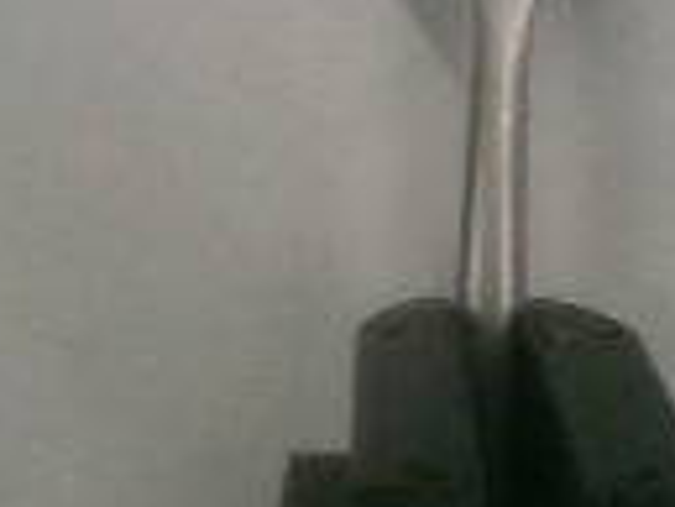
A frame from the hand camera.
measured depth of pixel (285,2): 12.3 cm
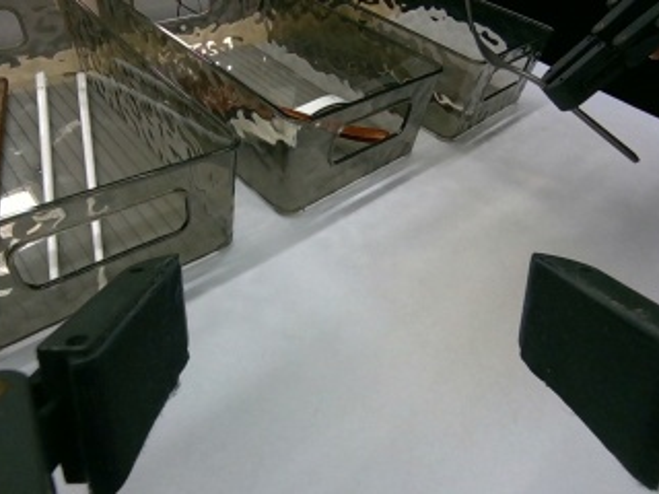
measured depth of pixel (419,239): 31.8 cm
